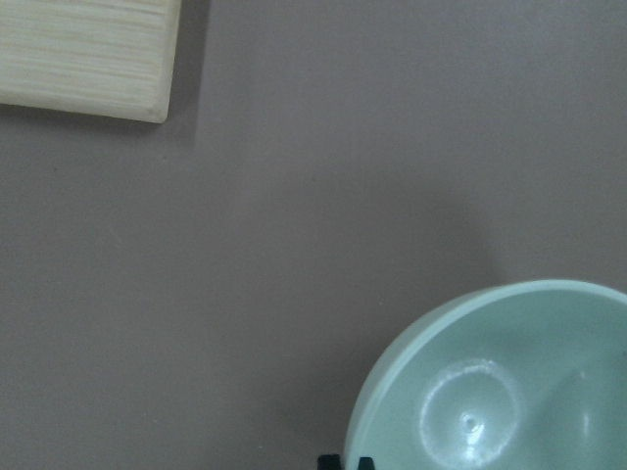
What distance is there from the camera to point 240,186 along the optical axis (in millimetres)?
207

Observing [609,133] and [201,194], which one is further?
[609,133]

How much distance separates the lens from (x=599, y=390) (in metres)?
0.190

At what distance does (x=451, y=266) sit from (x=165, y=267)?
5.23 inches

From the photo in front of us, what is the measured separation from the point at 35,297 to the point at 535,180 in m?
0.237

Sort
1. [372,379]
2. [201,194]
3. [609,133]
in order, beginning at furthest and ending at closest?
1. [609,133]
2. [201,194]
3. [372,379]

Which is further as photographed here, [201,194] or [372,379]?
[201,194]

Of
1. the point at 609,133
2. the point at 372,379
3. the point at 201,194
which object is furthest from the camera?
the point at 609,133

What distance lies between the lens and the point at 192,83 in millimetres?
203

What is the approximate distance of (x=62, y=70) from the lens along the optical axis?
18.2 cm

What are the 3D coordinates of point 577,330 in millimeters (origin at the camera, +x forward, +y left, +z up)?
(188, -109, -38)

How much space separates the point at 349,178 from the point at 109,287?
11.8 cm

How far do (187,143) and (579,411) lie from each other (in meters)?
0.207

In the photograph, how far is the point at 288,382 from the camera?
0.689 ft

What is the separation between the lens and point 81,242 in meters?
0.200

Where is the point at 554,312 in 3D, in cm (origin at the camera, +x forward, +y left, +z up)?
(18.7, -9.8, -3.1)

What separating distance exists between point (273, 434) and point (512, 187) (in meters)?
0.163

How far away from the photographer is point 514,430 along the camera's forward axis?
0.205 meters

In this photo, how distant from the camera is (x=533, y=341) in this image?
7.63 inches

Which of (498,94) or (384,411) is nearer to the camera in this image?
(384,411)

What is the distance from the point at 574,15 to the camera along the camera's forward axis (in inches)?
8.76

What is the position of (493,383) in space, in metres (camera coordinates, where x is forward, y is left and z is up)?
(0.204, -0.080, -0.065)

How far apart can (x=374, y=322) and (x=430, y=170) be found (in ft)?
0.251
